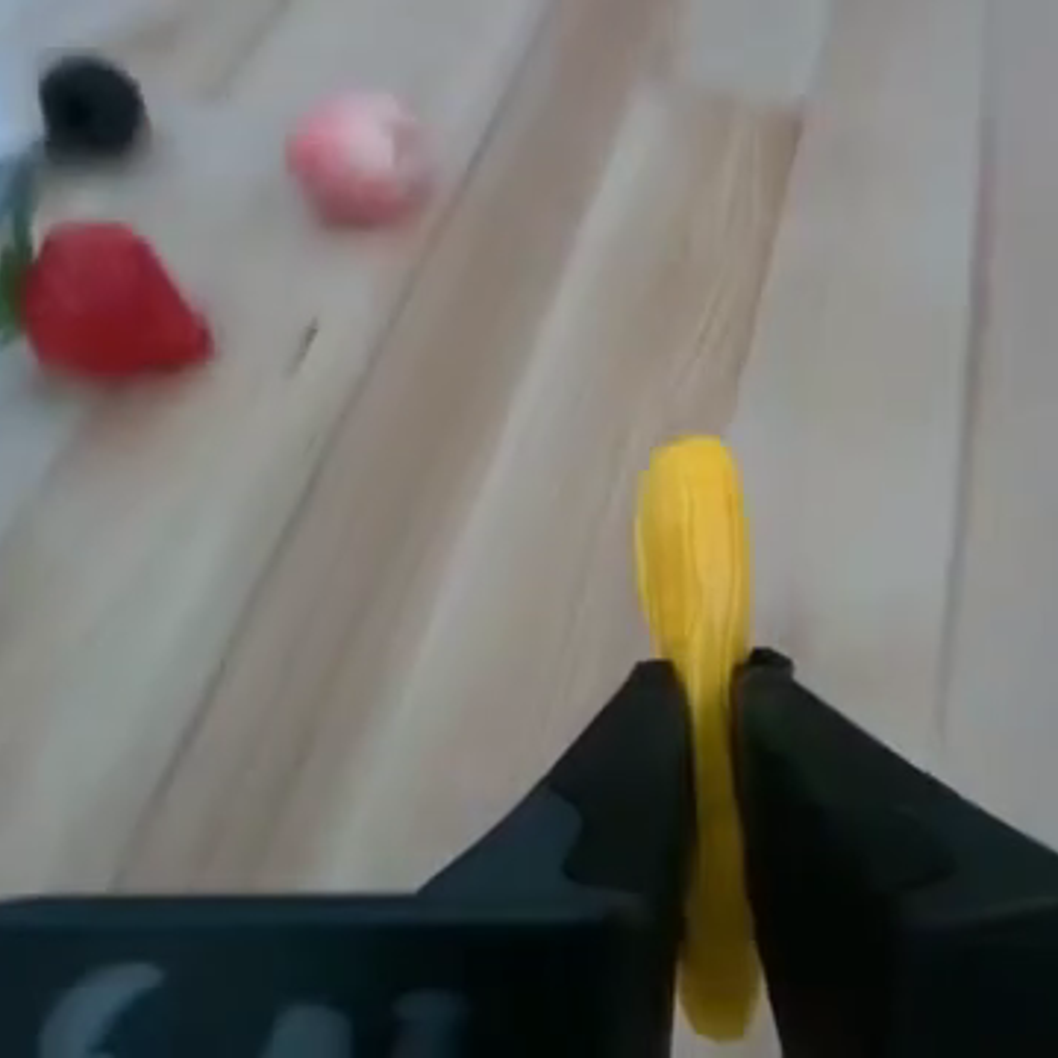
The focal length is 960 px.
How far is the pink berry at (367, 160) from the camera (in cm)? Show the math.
Physical span ≈ 3.2 cm
Edges: (289, 160), (424, 160)
Apparent span = 424 - 289 = 135 px
Depth = focal length · physical span / apparent span = 960 · 3.2 / 135 = 22.8 cm
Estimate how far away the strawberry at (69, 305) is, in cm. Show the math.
Physical span ≈ 3.1 cm
Edges: (58, 369), (85, 221)
Apparent span = √((85 - 58)² + (369 - 221)²) = 150 px
Depth = focal length · physical span / apparent span = 960 · 3.1 / 150 = 19.8 cm
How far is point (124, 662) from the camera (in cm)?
17.0
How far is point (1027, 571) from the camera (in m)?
0.172
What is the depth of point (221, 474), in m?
0.193
